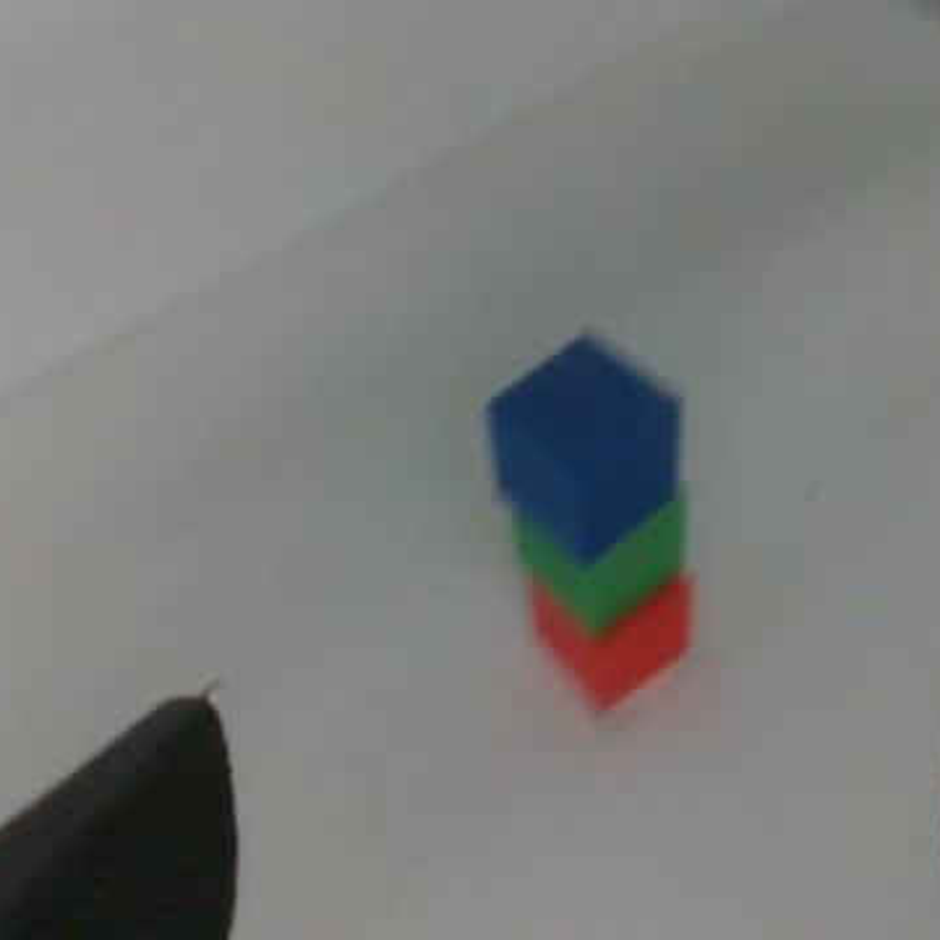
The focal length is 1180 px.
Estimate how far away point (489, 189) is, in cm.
72.5
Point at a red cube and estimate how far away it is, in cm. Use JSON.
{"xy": [614, 661], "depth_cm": 48.2}
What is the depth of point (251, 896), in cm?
46.1
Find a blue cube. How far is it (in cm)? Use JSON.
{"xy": [586, 421], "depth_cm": 40.4}
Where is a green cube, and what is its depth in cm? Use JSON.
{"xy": [601, 588], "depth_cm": 44.8}
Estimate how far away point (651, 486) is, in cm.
42.8
